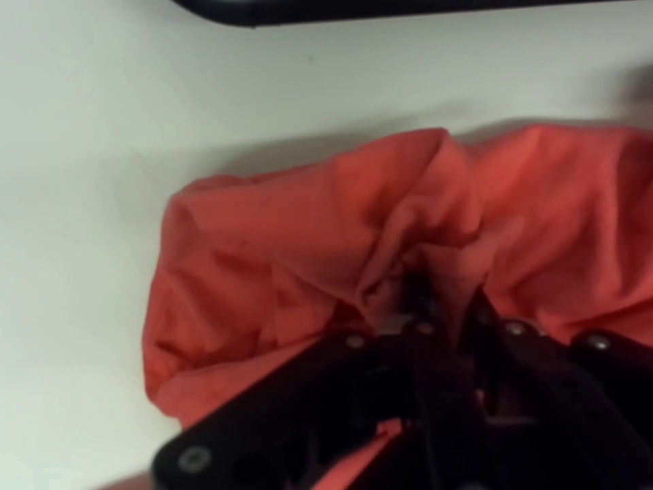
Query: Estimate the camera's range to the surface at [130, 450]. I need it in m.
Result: Approximately 0.197 m.
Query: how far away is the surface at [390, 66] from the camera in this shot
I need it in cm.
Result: Approximately 17.4 cm.
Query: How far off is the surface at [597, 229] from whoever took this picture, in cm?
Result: Approximately 16.1 cm.
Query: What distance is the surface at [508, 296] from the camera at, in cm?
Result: Approximately 17.1 cm.
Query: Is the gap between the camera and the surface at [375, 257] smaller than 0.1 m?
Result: No.
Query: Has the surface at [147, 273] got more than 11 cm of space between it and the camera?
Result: Yes.
